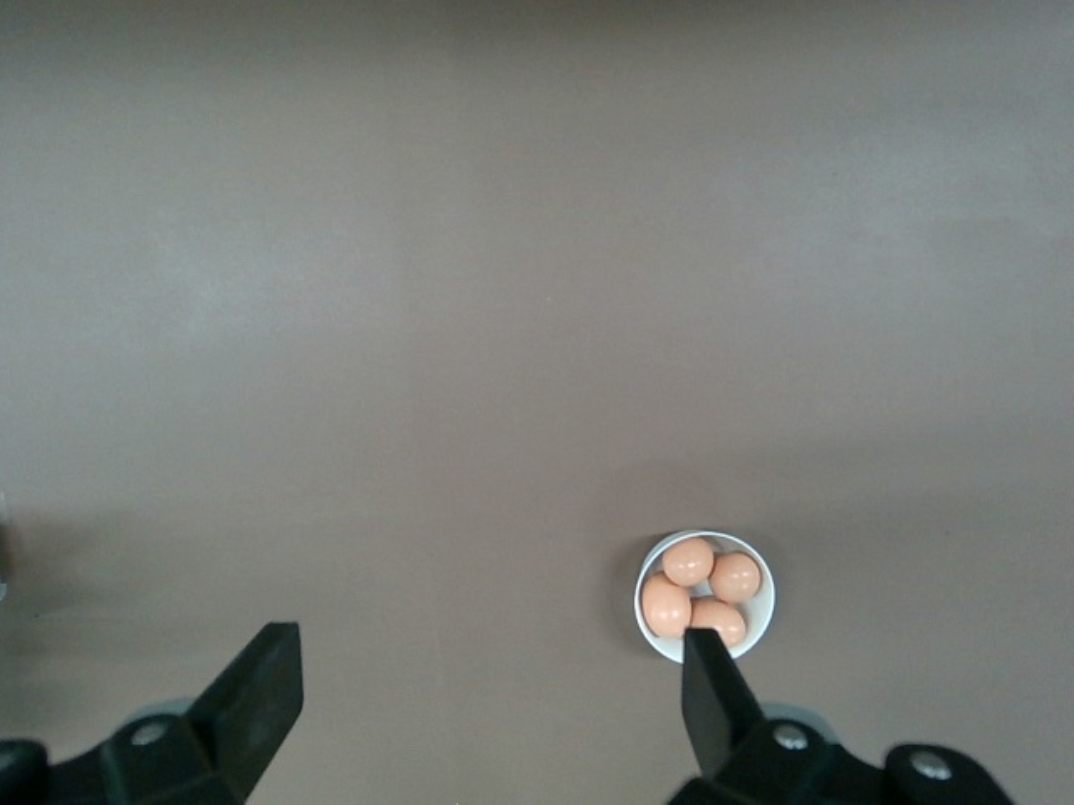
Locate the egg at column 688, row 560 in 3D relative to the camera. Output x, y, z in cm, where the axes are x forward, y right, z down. (54.3, 12.4, 13.1)
